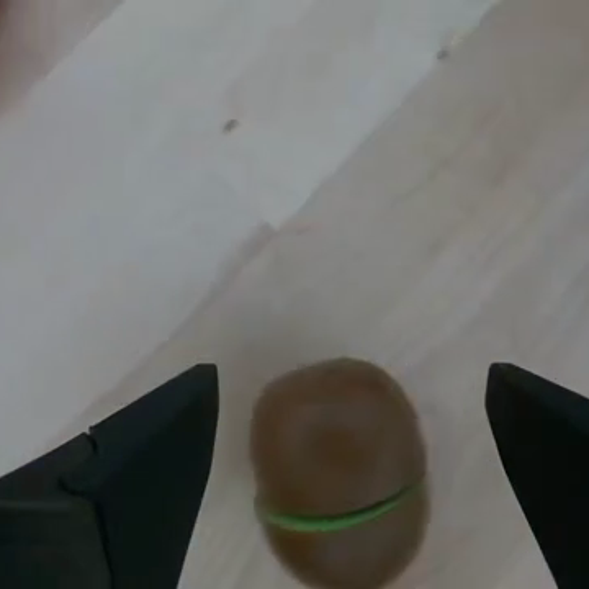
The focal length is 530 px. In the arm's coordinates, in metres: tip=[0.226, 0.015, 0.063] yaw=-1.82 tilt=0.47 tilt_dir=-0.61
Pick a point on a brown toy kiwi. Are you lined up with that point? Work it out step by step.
Brown toy kiwi: pixel (336, 436)
Where the gripper would land: (301, 373)
Gap right in the picture ~ 0.002 m
Gap up in the picture ~ -0.014 m
Picture right, in the arm's axes = (cos(yaw), sin(yaw)) = (cos(-1.82), sin(-1.82)) = (-0.247, -0.969)
Picture up, in the arm's axes = (-sin(yaw), cos(yaw)) = (0.969, -0.247)
Move = gap right * picture right + gap up * picture up = 0.002 * (-0.247, -0.969) + (-0.014) * (0.969, -0.247) = (-0.014, 0.002) m
Target = tip + move = (0.226, 0.015) + (-0.014, 0.002) = (0.212, 0.017) m
Length of the move = sqrt((-0.014)**2 + 0.002**2) = 0.014 m
Lined up (within 0.02 m)? 0.014 < 0.02, so yes
